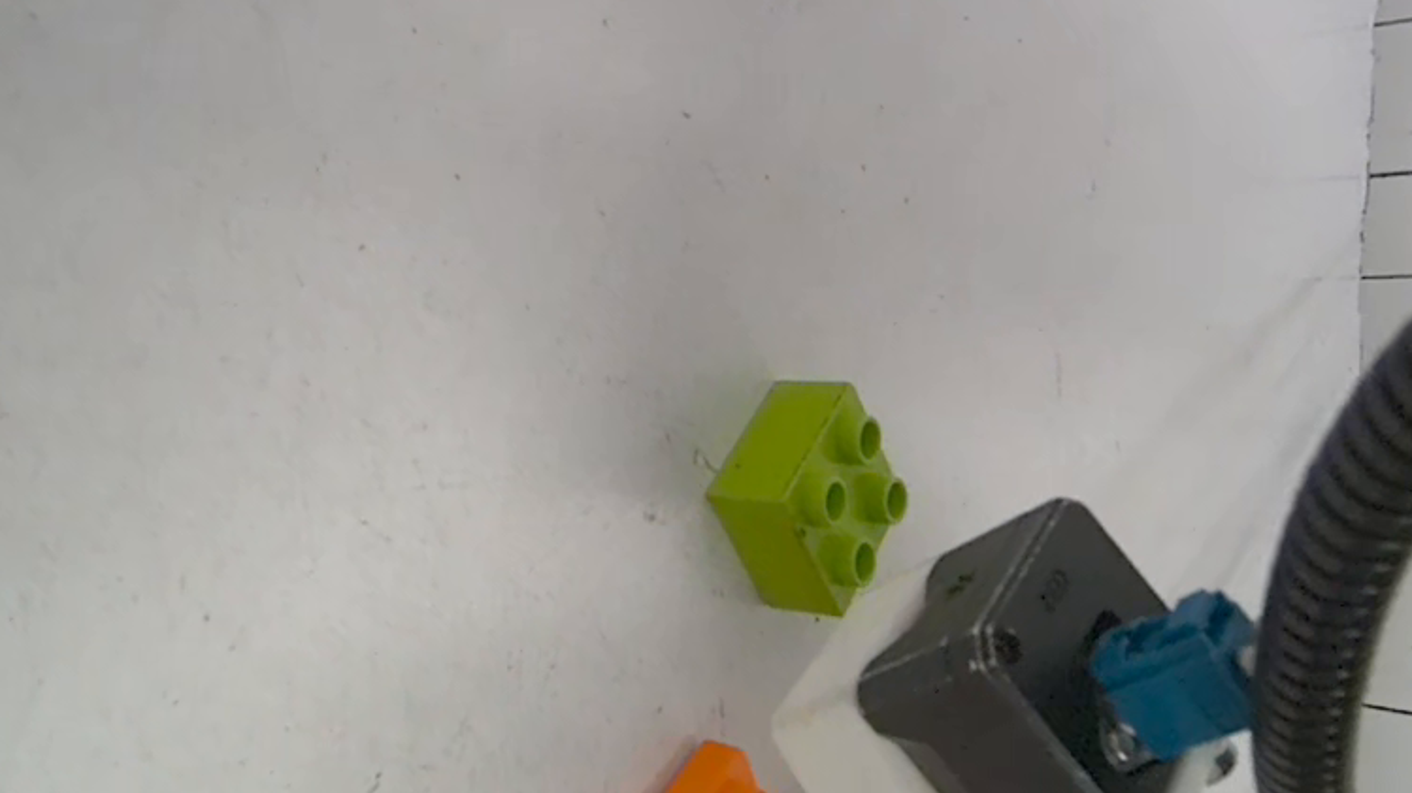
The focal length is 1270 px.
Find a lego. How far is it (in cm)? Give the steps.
Position in the image: (802, 496)
Opposite edges: (758, 588), (864, 410)
Size in pixels = √((864 - 758)² + (588 - 410)²) = 207 px
True size ≈ 3.9 cm
Distance = focal length · true size / size in pixels = 1270 · 3.9 / 207 = 23.9 cm
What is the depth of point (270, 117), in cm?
17.3
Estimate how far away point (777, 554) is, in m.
0.249
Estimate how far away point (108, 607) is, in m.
0.157
